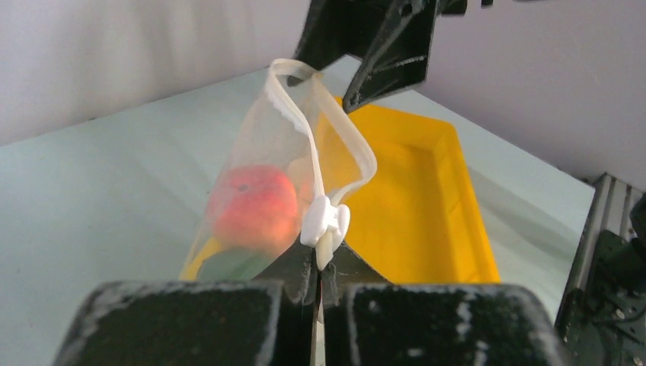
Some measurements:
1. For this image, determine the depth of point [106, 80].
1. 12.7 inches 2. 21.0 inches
2. 21.0 inches
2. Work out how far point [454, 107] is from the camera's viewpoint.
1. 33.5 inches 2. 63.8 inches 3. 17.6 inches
1. 33.5 inches
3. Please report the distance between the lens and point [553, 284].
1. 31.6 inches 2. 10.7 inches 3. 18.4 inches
3. 18.4 inches
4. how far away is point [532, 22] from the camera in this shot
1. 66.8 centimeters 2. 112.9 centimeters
1. 66.8 centimeters
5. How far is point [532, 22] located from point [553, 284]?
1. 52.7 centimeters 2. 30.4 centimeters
1. 52.7 centimeters
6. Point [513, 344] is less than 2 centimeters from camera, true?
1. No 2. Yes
1. No
